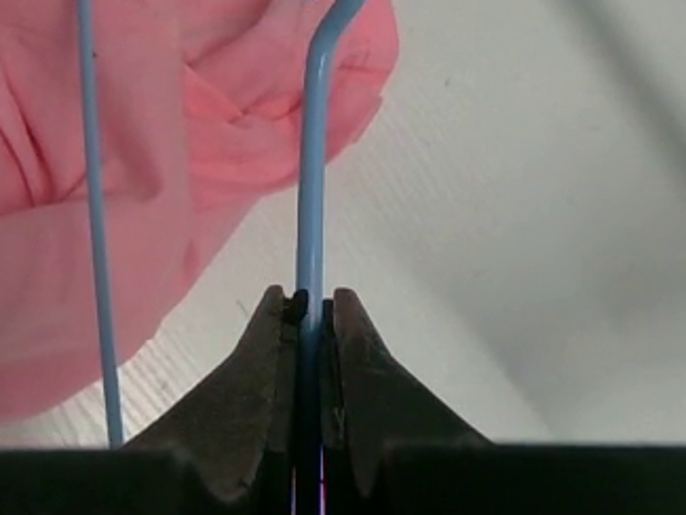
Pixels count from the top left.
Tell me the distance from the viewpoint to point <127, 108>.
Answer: 26.7 centimetres
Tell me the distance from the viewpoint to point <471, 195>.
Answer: 39.3 centimetres
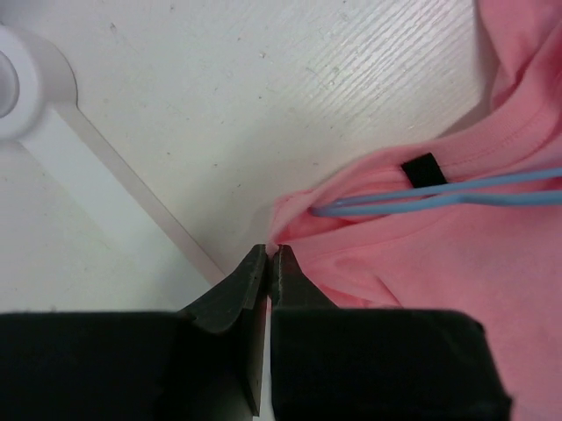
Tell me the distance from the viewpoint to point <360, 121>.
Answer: 18.2 centimetres
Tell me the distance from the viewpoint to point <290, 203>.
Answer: 18.8 centimetres
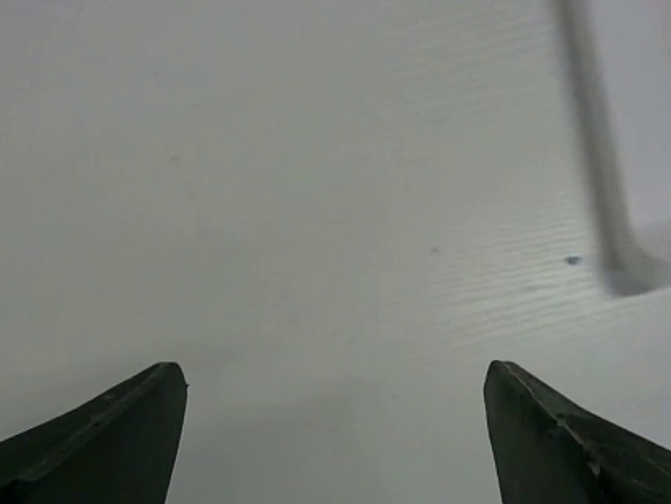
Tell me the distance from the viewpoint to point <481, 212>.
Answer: 27.8 centimetres
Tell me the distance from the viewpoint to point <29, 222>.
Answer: 28.7 centimetres
